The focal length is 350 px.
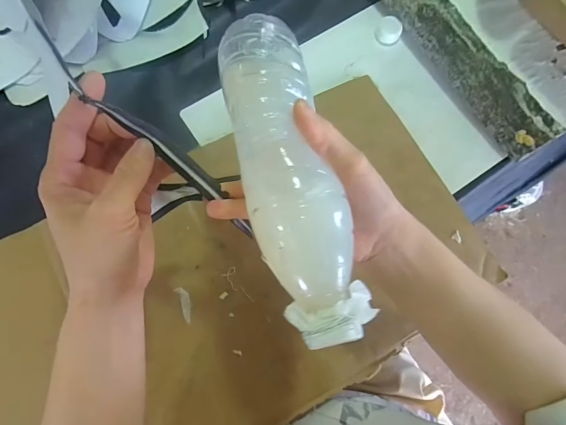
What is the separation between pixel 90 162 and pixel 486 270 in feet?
1.30

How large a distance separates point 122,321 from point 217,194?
10.8cm

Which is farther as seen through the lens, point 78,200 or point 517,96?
point 517,96

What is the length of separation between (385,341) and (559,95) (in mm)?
368

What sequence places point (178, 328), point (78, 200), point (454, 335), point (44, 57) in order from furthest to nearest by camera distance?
1. point (44, 57)
2. point (178, 328)
3. point (454, 335)
4. point (78, 200)

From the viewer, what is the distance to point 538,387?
10.50 inches

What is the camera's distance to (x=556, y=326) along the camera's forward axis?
119.8cm

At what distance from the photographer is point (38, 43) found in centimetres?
39.4

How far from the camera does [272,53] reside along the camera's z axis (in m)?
0.25

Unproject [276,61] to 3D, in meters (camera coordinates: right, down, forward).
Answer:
(-0.005, -0.107, 0.252)

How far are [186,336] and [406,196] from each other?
11.30 inches

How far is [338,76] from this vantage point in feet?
1.46

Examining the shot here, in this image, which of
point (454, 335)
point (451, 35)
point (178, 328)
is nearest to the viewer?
point (454, 335)

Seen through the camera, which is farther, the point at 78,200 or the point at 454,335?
the point at 454,335

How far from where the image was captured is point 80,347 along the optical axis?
0.21 metres

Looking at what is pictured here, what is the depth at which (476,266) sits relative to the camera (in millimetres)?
387

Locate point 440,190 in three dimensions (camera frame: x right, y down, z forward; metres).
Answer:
(0.178, -0.024, 0.405)

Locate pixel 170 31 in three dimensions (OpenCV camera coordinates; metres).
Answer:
(-0.143, -0.228, 0.441)

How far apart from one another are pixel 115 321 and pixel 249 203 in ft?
0.38

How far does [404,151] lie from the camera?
40.9 centimetres

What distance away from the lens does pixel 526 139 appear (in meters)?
0.41

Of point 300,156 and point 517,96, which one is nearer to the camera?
point 300,156

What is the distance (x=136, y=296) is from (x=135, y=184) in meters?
0.08
